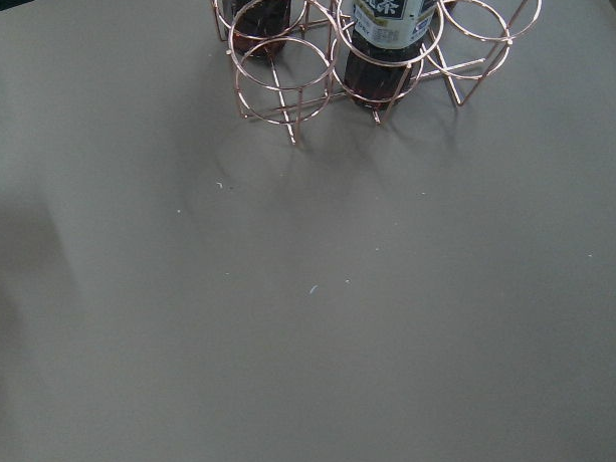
**The spot at pixel (512, 79) is how far from the camera (mm)? Roughly is fine. Just the number.**
499

**Does the gap between the lens and the spot at pixel (371, 409) exceed 1000 mm?**
no

**From the camera, how far is the spot at pixel (592, 178) (mm)? Roughly is fine. Just the number.**
479

